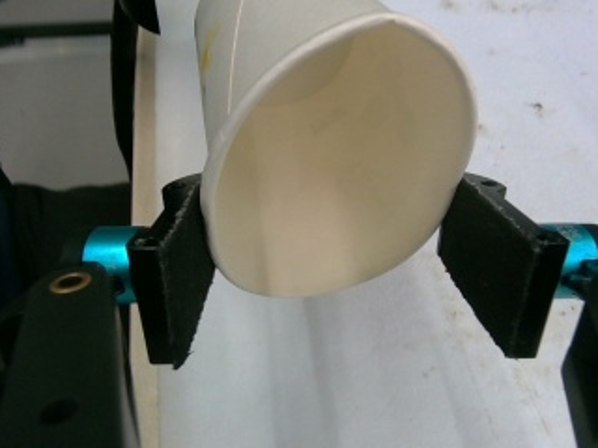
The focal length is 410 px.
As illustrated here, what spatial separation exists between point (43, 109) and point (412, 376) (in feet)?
4.17

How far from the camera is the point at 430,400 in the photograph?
181 mm

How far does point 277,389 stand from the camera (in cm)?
18.2

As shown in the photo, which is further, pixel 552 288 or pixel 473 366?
pixel 473 366

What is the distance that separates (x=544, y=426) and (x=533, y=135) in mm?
177

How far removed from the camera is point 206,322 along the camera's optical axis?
0.648ft

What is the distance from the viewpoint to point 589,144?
0.858ft

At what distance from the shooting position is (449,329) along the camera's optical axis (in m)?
0.20

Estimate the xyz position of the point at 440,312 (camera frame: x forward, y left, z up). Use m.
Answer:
(0.202, -0.070, -0.044)

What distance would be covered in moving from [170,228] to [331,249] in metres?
0.05

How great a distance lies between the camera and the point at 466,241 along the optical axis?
100mm

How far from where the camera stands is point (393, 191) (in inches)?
4.22

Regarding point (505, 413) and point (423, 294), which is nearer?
point (505, 413)

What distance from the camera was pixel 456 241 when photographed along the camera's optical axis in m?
0.10

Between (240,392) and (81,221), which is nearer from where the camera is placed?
(240,392)

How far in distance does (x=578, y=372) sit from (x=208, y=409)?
0.15m

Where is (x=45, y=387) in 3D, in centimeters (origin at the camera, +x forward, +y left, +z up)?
(5.0, 3.1, -2.0)

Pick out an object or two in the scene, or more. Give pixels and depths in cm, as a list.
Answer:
- cup (341, 157): 11.3 cm
